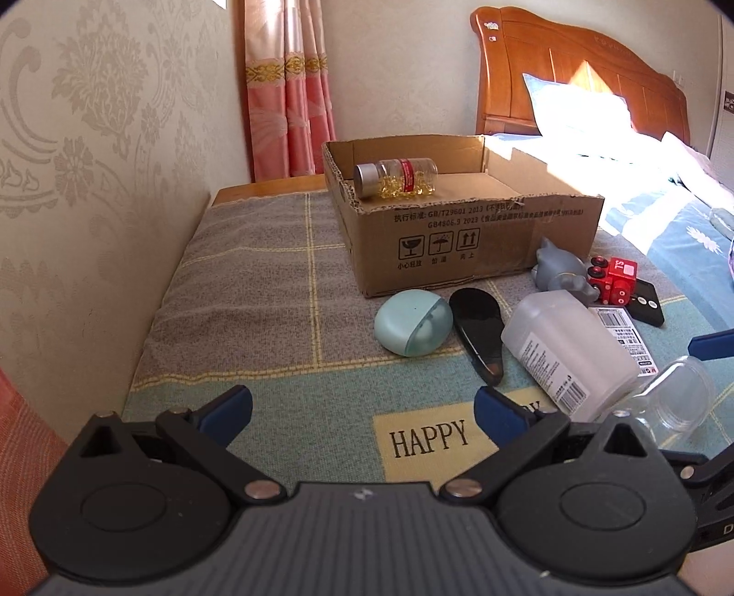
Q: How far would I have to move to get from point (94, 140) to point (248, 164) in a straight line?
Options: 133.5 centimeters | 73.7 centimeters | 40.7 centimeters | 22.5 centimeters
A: 73.7 centimeters
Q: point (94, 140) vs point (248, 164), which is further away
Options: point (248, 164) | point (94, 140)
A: point (248, 164)
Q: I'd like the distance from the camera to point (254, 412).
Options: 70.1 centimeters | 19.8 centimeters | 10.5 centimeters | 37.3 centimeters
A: 19.8 centimeters
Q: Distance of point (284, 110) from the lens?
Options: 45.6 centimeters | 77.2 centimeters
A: 77.2 centimeters
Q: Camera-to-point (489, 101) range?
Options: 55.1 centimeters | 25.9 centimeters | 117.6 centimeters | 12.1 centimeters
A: 117.6 centimeters
